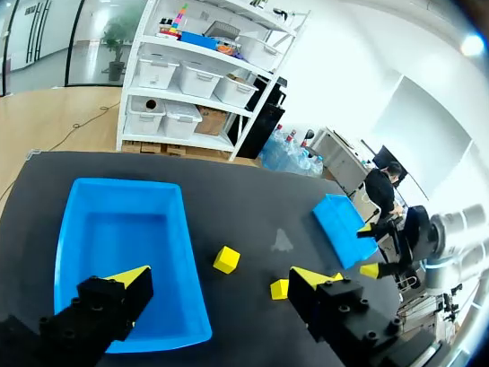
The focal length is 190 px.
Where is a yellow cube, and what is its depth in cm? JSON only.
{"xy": [225, 263], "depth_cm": 28.4}
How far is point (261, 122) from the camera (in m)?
1.718
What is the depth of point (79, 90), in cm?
178.9
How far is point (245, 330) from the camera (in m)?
0.243
